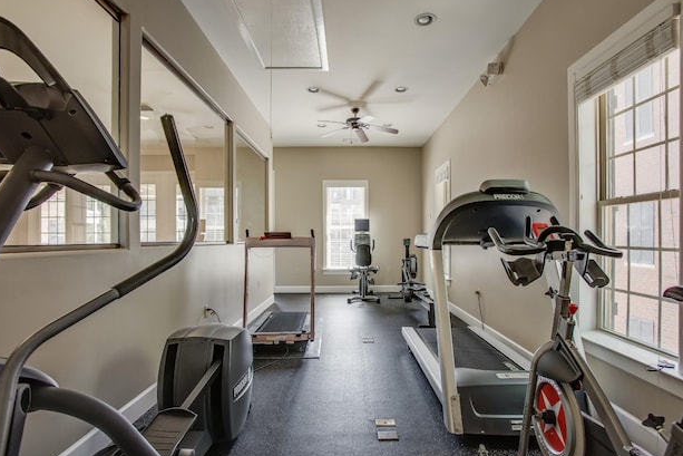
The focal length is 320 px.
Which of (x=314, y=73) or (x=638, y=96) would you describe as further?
(x=314, y=73)

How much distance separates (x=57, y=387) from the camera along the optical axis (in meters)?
0.71

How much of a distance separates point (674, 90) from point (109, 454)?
127 inches

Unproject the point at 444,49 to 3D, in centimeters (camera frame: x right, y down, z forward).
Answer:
(105, -183, 329)

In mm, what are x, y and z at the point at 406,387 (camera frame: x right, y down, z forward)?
(512, 1259, 2570)

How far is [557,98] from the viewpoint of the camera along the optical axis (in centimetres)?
242

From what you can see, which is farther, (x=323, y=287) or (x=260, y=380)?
(x=323, y=287)

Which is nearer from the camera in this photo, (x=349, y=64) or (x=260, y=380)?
(x=260, y=380)

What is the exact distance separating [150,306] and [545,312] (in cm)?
294

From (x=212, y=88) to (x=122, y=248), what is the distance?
200cm

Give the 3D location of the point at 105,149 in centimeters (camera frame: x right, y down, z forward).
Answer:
(-52, -17, 72)

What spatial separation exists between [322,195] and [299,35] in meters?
4.03

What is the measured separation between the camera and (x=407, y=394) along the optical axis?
8.07ft

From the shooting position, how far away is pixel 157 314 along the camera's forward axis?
2.34 meters

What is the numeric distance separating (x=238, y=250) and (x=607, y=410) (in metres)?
3.79

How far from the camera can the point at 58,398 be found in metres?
0.69

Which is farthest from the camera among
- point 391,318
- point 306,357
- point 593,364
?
point 391,318

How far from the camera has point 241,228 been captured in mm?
4689

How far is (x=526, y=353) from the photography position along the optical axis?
2.81 metres

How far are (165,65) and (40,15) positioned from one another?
3.05 ft

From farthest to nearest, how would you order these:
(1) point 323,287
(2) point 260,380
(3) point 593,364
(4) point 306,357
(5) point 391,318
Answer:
1. (1) point 323,287
2. (5) point 391,318
3. (4) point 306,357
4. (2) point 260,380
5. (3) point 593,364

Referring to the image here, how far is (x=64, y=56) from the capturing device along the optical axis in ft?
5.93

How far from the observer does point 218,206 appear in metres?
3.93
